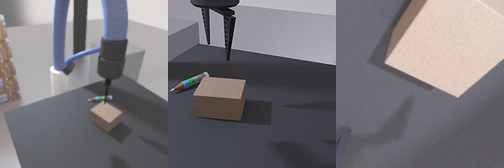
depth at pixel column 430, row 98 = 30 centimeters
closer to camera (pixel column 411, row 148 vs the box at column 456, row 33) = The box at column 456, row 33
3D dist pixel column 489, row 128 to the box at column 456, row 33 = 20 centimeters
est. distance pixel column 430, row 98 to pixel column 411, row 148 = 13 centimeters
pixel column 399, row 114 z distance from camera = 33 centimeters
depth order pixel column 462, row 3 vs pixel column 359, row 160 - farther = Pixel column 359, row 160
depth of pixel column 489, row 128 = 34 centimeters
pixel column 339, row 113 distance to camera = 34 centimeters
